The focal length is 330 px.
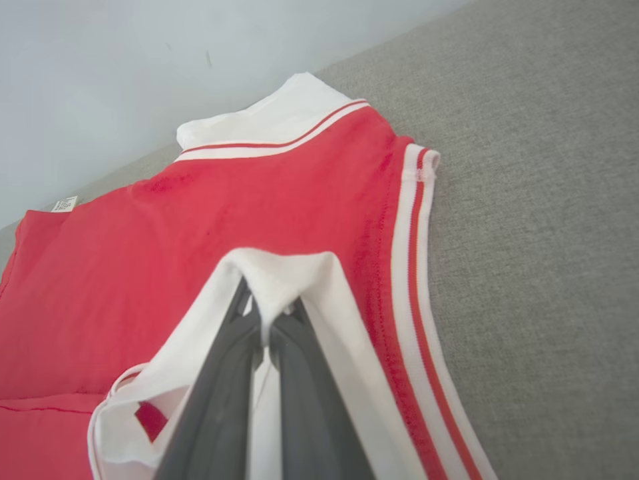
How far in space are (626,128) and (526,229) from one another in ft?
0.219

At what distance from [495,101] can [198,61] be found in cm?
34.8

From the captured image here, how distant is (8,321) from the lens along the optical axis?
26.0cm

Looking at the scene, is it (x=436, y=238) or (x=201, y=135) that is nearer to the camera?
(x=436, y=238)

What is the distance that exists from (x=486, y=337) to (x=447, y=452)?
0.044m

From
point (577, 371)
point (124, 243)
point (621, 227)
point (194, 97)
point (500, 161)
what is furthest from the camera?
point (194, 97)

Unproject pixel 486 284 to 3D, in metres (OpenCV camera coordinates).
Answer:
(0.067, 0.018, 0.138)

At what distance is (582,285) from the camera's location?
5.00 inches

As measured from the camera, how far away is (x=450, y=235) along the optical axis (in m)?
0.155

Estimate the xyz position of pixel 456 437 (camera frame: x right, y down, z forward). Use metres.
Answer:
(0.047, 0.068, 0.112)

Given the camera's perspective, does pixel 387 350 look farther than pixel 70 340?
No

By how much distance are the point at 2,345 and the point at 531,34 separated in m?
0.466

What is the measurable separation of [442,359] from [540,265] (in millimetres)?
53

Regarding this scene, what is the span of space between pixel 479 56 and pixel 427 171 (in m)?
0.105

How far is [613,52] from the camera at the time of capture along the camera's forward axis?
18.6cm

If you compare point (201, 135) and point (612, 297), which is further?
point (201, 135)

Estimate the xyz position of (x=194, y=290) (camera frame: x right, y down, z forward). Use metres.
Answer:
(-0.075, 0.030, 0.185)

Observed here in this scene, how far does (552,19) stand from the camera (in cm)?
22.0

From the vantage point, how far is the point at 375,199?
0.171 meters

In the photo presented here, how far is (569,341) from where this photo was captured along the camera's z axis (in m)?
0.119

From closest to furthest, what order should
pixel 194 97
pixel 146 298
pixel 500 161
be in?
pixel 500 161
pixel 146 298
pixel 194 97

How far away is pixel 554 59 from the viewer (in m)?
0.197

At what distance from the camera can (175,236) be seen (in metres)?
0.219
